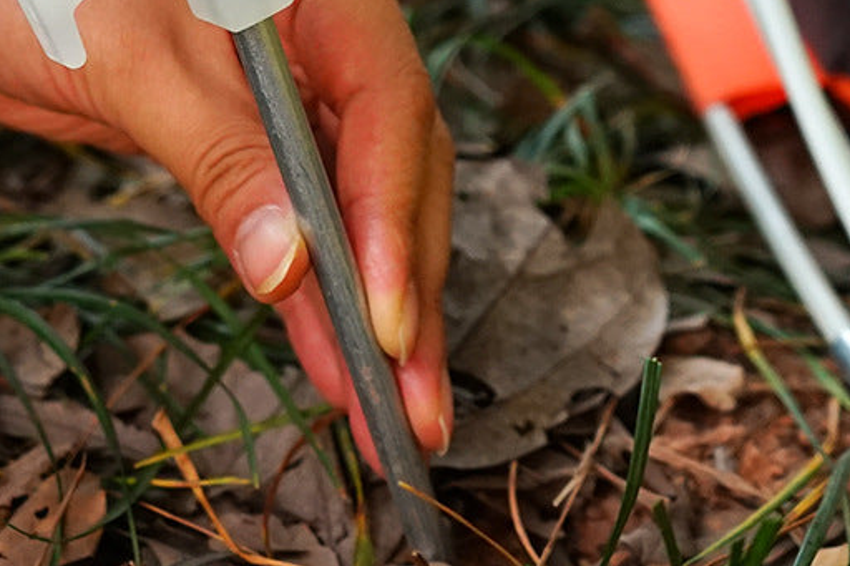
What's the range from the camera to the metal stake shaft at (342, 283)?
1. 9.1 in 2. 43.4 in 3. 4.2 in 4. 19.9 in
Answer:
4
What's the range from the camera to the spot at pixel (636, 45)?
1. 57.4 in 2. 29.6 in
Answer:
2
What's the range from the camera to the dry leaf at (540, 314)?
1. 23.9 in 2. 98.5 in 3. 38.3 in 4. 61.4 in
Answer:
1
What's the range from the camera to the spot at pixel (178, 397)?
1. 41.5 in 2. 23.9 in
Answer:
2
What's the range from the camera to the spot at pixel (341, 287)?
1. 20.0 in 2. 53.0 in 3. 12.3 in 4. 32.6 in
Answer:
1
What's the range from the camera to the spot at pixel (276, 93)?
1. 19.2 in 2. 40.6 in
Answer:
1
